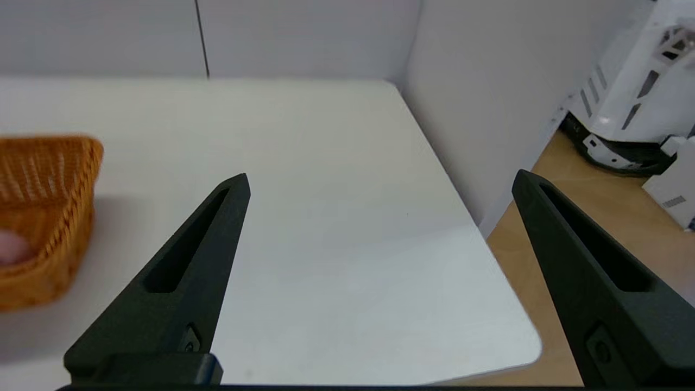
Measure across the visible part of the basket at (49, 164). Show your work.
Physical size: about 17.4 cm
Edge pixels: (51, 137), (51, 301)
Size in pixels = 301 - 137 = 164 px
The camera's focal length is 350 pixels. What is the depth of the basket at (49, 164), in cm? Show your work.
Distance = focal length * physical size / size in pixels = 350 * 17.4 / 164 = 37.1 cm
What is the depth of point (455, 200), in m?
0.51
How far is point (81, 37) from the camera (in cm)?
58.5
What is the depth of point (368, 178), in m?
0.52
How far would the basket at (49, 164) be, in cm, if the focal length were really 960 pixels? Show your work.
Distance = focal length * physical size / size in pixels = 960 * 17.4 / 164 = 101.9 cm
